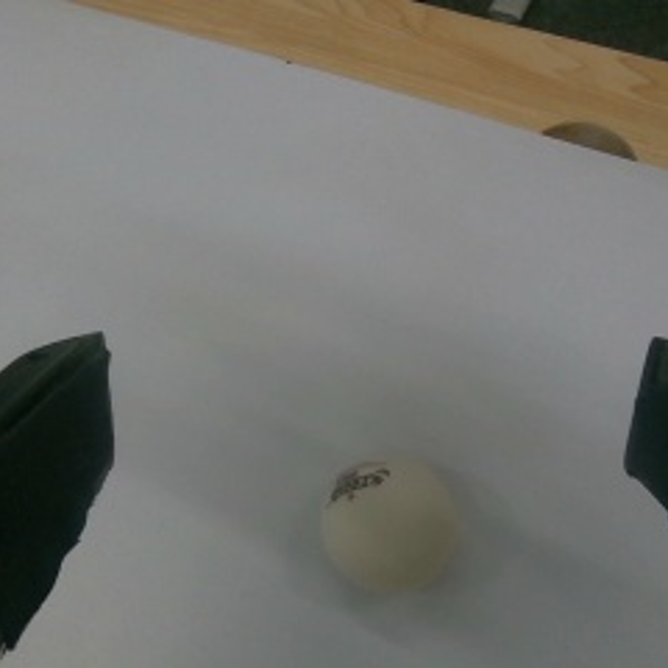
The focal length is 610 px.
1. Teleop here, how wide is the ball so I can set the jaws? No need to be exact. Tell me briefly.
The real-world width of the ball is close to 40mm.
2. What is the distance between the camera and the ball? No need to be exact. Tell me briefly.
In this image, the depth of the ball is roughly 168mm.
